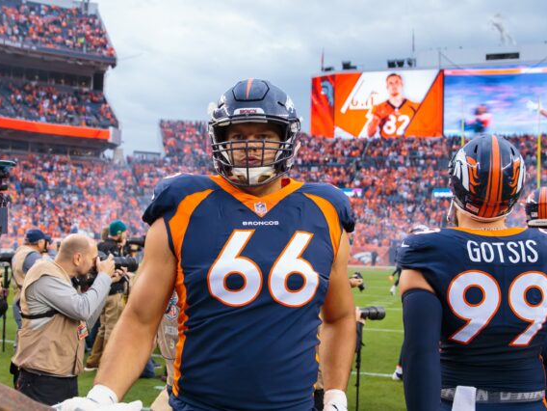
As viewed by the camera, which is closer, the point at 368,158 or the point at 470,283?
the point at 470,283

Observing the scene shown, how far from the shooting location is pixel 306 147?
136ft

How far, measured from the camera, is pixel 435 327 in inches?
90.1

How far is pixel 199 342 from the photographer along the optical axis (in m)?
2.08

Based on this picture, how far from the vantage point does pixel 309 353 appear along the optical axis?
215 cm

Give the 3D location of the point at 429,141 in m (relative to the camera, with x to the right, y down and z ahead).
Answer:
(9.63, -3.94, 39.42)

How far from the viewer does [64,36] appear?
126 ft

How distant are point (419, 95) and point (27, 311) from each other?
34986 millimetres

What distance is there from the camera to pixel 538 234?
2.43 m

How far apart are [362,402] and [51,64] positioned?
36.0 meters

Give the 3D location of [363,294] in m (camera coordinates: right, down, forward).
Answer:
(2.36, 2.34, 16.81)

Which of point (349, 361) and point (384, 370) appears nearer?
point (349, 361)

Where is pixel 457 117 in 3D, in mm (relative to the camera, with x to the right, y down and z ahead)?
(10453, -4995, 36329)

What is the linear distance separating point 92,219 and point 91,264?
29162 millimetres

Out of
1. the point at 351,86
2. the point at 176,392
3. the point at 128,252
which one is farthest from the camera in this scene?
the point at 351,86

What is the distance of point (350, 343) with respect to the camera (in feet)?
7.76

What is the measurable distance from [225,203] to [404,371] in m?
0.90

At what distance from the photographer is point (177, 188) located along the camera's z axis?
218 cm

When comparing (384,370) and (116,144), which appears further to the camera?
(116,144)

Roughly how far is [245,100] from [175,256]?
60 centimetres

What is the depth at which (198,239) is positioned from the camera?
2108 mm

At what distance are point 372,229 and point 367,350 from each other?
21694 millimetres

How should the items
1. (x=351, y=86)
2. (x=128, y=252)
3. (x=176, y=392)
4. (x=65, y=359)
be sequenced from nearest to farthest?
(x=176, y=392), (x=65, y=359), (x=128, y=252), (x=351, y=86)
